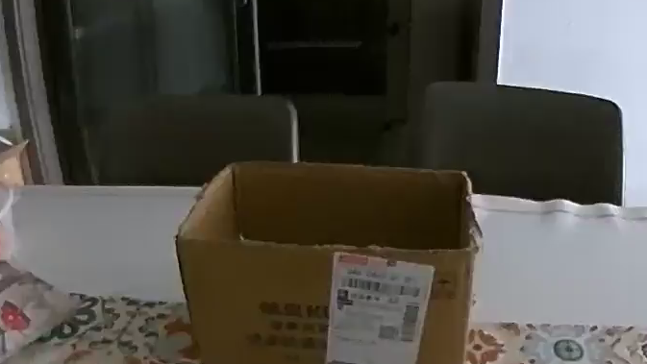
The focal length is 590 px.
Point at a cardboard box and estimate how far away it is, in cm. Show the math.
Pixel: (316, 276)
Edge pixels: (180, 267), (472, 285)
Apparent span = sqrt((472 - 180)^2 + (285 - 267)^2) = 293 px
Real span ≈ 22.9 cm
Depth = focal length * real span / apparent span = 590 * 22.9 / 293 = 46.1 cm
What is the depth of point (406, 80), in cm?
184.0
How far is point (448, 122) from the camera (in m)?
1.014
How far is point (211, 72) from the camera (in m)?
1.721
